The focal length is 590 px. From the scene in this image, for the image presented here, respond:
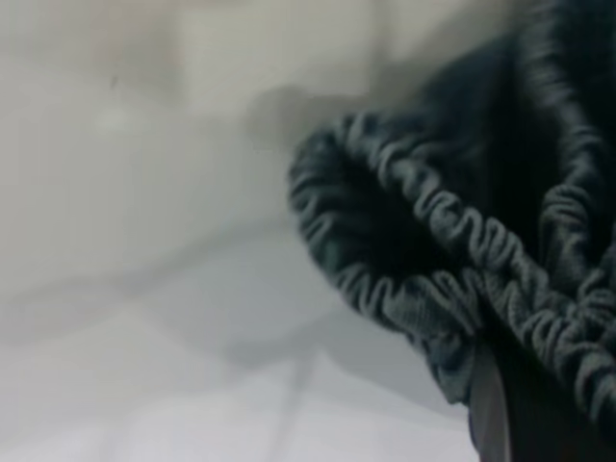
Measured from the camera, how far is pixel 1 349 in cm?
12.2

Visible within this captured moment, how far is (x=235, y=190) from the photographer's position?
0.139 m

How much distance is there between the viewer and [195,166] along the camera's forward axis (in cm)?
13.4

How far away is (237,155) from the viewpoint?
0.138 meters
